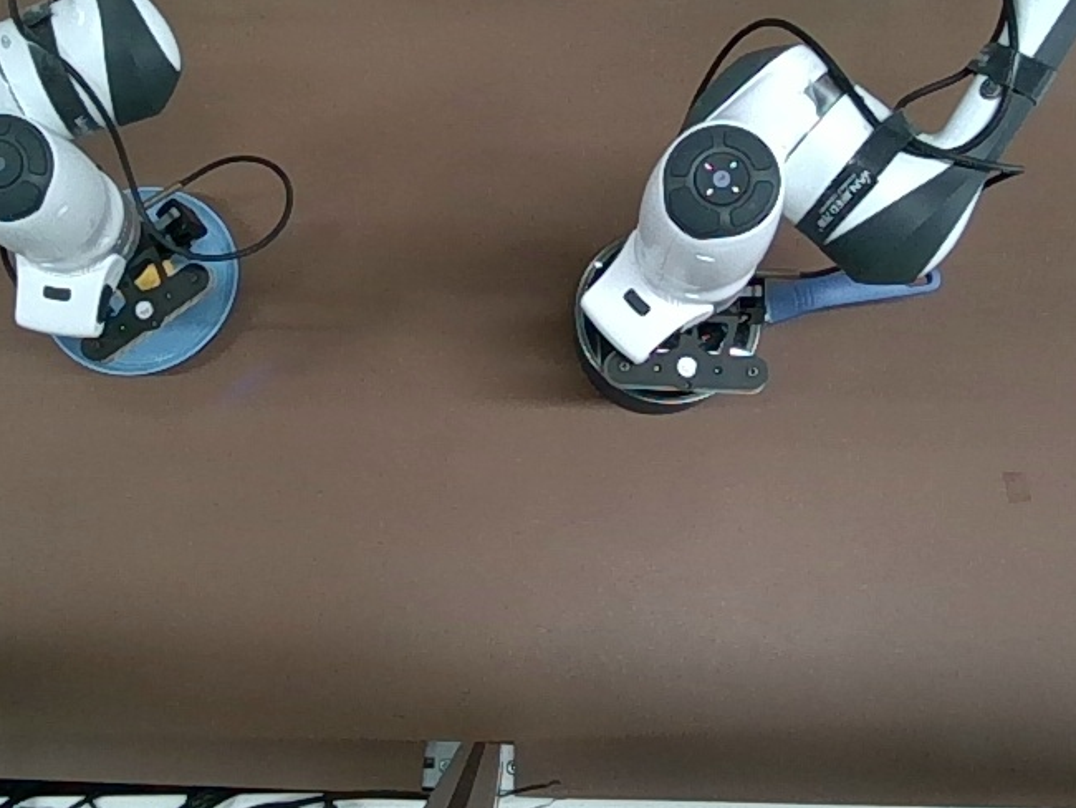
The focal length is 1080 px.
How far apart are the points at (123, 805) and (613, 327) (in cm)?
62.8
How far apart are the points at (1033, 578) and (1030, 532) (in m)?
0.043
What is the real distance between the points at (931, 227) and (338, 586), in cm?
63.2
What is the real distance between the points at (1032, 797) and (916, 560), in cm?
21.7
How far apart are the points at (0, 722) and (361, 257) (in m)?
0.541
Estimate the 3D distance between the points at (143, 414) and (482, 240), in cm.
38.1
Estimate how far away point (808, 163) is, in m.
0.674
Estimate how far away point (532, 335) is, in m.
1.089
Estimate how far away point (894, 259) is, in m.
0.665
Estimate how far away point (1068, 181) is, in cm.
114.5
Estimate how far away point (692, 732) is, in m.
0.968
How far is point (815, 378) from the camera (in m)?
1.073
